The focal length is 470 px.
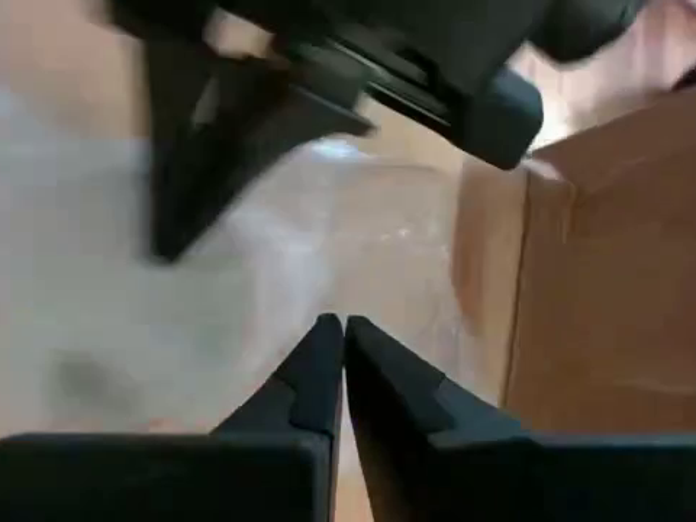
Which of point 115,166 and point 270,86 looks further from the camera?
point 115,166

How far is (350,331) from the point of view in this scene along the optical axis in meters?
0.10

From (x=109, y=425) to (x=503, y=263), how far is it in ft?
0.90

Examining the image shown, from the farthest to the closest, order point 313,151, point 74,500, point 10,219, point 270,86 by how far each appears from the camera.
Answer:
point 313,151
point 10,219
point 270,86
point 74,500

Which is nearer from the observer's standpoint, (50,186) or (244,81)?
(244,81)

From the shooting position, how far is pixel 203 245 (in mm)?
247

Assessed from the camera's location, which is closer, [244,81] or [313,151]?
[244,81]

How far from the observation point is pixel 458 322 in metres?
0.33

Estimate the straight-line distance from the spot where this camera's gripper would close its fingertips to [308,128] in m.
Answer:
0.05

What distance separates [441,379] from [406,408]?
12 millimetres

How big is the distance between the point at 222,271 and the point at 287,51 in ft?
0.54

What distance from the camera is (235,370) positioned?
249 millimetres

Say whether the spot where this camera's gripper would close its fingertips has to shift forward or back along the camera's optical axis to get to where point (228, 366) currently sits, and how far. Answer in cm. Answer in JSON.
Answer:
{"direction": "forward", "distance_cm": 13.8}

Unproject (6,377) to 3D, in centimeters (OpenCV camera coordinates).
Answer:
(-15.4, 5.3, 19.8)

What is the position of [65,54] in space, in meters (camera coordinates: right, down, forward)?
(-0.141, -0.104, 0.224)

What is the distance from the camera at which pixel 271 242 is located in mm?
266

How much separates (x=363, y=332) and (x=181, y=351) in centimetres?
17.0

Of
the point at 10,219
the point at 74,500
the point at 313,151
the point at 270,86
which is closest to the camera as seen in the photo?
the point at 74,500

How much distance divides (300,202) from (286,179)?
0.02m

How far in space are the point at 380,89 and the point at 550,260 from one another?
0.27 m

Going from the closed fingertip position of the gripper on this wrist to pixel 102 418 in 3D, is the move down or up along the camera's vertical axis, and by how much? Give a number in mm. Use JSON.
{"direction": "down", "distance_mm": 56}

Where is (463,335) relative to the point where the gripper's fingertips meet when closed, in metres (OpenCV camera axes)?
(0.076, 0.032, 0.216)

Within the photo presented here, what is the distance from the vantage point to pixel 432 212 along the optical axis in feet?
1.07

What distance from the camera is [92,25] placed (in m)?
0.23

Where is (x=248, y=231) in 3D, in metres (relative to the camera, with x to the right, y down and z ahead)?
(-0.056, -0.017, 0.260)

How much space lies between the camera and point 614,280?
30.5cm

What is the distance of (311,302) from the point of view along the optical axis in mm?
274
